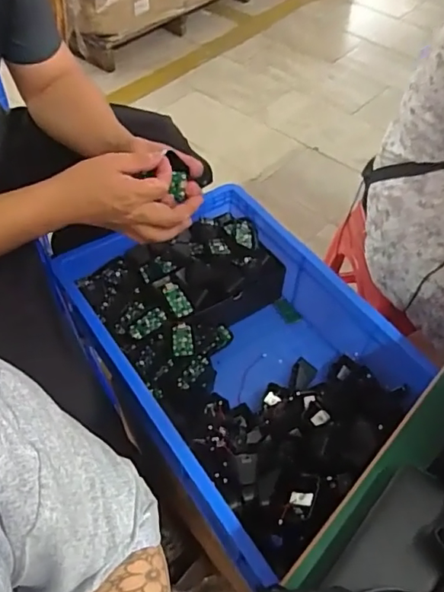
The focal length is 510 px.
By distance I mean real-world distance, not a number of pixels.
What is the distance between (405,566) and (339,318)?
524 mm

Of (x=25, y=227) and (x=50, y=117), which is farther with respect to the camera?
(x=50, y=117)

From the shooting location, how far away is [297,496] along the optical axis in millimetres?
642

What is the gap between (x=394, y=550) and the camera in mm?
402

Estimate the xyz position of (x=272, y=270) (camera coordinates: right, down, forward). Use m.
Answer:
(0.091, -0.044, 0.943)

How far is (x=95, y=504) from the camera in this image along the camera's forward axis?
0.28 m

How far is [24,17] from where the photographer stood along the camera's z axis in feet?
2.40

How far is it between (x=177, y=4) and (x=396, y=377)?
7.727ft

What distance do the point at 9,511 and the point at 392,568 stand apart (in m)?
0.32

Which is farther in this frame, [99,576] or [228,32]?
[228,32]

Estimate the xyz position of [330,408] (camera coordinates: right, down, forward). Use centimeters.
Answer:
(17.6, 18.5, 81.8)

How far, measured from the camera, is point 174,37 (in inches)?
101.28

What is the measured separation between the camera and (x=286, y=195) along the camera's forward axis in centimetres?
179.1

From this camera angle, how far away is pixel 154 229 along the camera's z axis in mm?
626

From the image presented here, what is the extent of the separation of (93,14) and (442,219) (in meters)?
1.95

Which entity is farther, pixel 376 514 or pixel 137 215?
pixel 137 215

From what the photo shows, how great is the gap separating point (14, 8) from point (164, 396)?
59.1cm

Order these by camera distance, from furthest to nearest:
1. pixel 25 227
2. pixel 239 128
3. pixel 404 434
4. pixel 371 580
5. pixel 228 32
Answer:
pixel 228 32, pixel 239 128, pixel 25 227, pixel 404 434, pixel 371 580

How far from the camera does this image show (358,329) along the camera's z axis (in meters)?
0.85

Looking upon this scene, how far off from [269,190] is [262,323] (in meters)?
0.94

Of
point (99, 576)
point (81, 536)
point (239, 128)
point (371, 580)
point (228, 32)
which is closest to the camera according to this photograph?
point (81, 536)

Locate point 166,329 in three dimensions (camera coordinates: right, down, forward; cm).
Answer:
(-9.4, 5.8, 85.5)

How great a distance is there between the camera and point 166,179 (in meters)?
0.62
